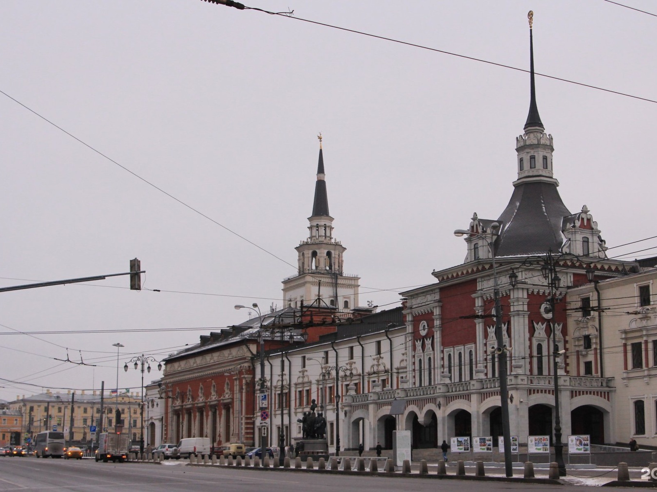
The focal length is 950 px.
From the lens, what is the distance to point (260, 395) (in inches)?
2101

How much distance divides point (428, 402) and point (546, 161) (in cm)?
1894

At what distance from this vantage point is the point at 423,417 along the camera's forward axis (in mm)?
60862

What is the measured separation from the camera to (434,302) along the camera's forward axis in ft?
213

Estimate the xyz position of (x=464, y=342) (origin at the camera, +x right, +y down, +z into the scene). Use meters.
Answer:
(8.93, 6.31, 61.90)

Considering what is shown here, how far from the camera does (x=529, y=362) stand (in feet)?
189

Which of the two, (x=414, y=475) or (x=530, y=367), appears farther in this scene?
(x=530, y=367)

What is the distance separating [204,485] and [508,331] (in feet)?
106

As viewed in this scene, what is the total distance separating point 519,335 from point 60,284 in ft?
120

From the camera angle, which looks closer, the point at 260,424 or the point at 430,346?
the point at 260,424

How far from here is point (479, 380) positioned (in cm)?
5640

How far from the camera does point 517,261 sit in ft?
193

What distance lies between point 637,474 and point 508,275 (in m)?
21.8

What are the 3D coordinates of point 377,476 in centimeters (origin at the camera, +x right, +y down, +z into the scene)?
(219, 1019, 4186)

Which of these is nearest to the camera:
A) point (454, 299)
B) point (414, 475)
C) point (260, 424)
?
point (414, 475)

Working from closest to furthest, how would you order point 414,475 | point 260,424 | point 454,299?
point 414,475
point 260,424
point 454,299

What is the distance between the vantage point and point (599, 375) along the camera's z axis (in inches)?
2232

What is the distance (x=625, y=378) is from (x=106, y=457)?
125 feet

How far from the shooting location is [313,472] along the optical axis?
1830 inches

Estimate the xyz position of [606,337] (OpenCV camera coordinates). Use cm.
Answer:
(1661, 549, 5638)

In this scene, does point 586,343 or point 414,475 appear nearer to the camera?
point 414,475

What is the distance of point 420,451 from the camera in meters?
59.0

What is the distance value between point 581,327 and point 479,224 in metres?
10.7
